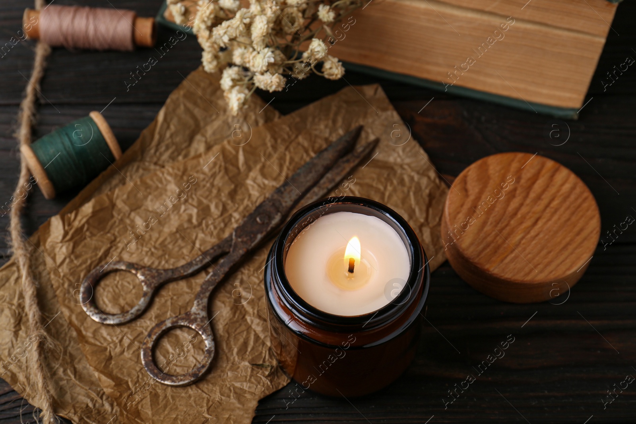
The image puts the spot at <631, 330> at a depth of 424 millimetres.
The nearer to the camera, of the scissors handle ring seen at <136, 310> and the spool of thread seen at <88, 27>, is the scissors handle ring.
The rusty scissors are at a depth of 428 millimetres.
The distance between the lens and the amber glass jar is 356 millimetres.
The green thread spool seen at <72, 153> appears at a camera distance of 444 millimetres.
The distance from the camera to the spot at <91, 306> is 415 millimetres.
